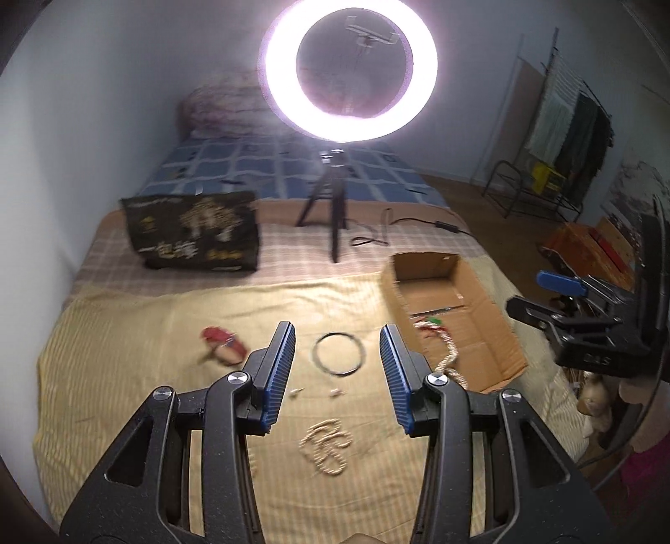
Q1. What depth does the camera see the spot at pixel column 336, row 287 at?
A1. 43.2 cm

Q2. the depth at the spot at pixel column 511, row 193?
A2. 209.2 cm

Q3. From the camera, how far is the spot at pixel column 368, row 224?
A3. 60.1 cm

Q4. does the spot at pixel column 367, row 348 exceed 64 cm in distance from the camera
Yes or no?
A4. No

